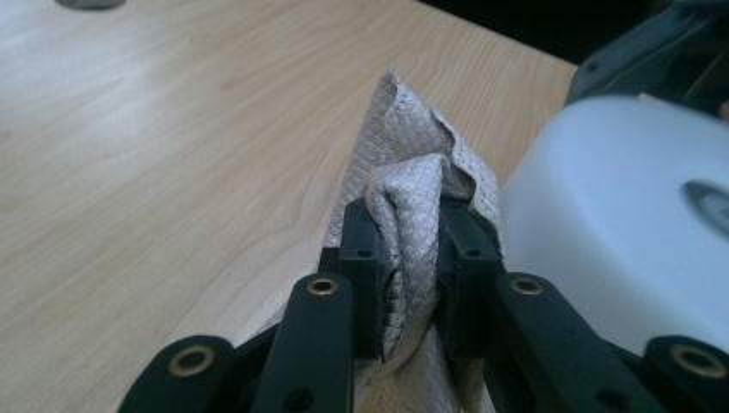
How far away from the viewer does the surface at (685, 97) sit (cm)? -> 11 cm.
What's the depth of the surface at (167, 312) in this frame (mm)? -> 158 mm.
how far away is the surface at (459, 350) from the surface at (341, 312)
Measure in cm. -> 3 cm.
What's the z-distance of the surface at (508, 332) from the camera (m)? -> 0.06 m.
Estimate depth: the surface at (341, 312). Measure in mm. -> 63 mm.
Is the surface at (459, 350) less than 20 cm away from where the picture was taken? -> Yes.
